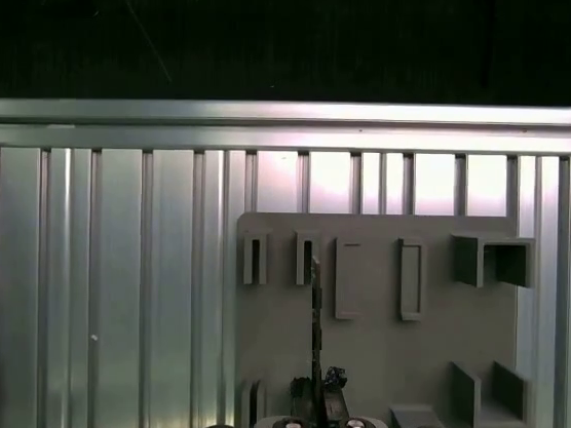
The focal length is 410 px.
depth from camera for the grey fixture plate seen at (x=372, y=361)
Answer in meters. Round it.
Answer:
Somewhere near 0.30 metres.
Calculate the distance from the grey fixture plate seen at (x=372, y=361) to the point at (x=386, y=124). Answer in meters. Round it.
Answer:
Best guess: 0.18 metres.
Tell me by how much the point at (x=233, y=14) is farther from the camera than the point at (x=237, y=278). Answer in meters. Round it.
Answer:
By about 0.82 metres.
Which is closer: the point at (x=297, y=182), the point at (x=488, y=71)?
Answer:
Should be the point at (x=297, y=182).
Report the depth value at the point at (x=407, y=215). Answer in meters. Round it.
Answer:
Approximately 0.30 metres.
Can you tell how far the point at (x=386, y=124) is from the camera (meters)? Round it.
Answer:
Roughly 0.31 metres from the viewpoint.
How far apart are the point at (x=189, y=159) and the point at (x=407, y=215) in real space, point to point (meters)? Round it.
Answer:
Looks like 0.17 metres.
